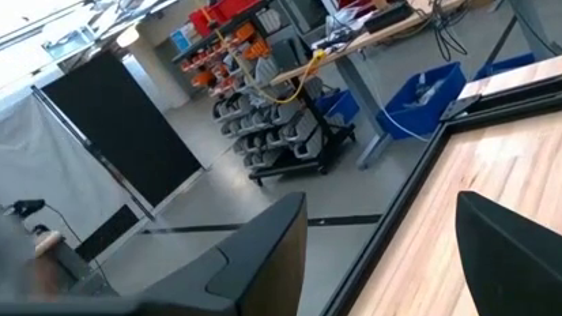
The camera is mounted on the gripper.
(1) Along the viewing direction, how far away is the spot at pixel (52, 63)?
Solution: 4816 millimetres.
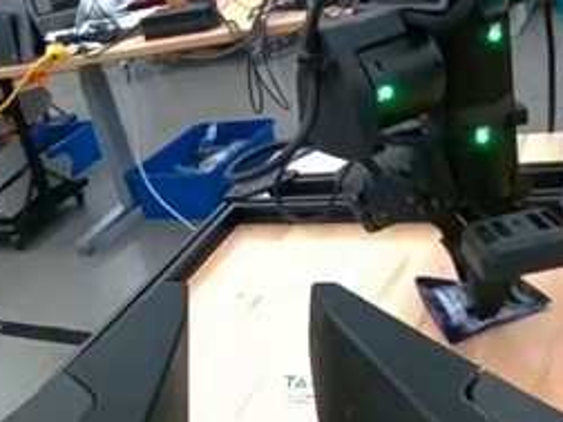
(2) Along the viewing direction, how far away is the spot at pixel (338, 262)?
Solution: 626 millimetres.
